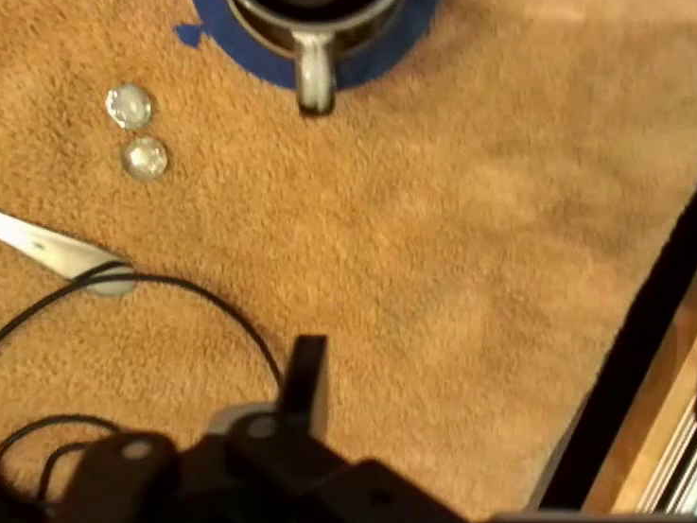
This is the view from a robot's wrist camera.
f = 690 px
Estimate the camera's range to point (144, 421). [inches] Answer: 14.0 in.
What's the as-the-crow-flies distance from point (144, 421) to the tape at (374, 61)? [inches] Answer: 8.3 in.
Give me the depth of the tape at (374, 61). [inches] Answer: 11.8 in.
